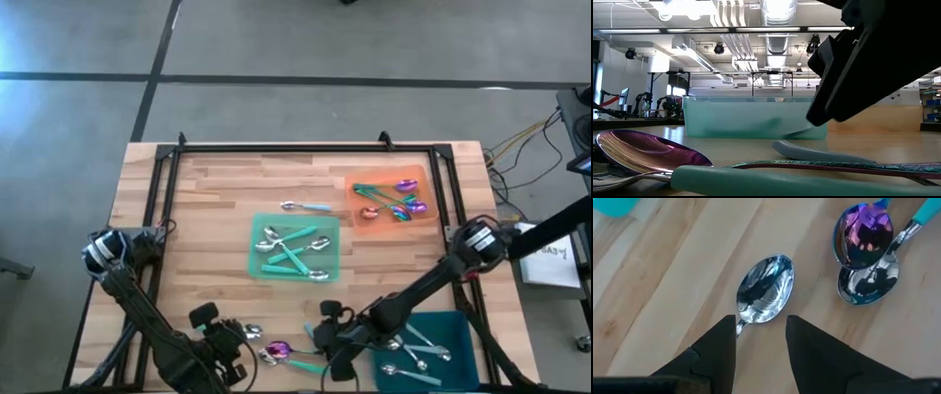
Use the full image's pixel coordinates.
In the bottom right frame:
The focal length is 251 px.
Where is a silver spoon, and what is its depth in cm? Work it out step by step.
Position in the image: (765, 289)
Edges: (742, 281), (781, 310)
Size in pixels = √((781 − 742)² + (310 − 281)²) = 49 px
Real size ≈ 3.8 cm
Depth = focal length × real size / size in pixels = 251 × 3.8 / 49 = 19.5 cm
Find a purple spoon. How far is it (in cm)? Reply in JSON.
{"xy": [863, 234], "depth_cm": 17.9}
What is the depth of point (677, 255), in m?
0.23
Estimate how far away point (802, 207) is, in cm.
21.7
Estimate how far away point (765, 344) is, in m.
0.20
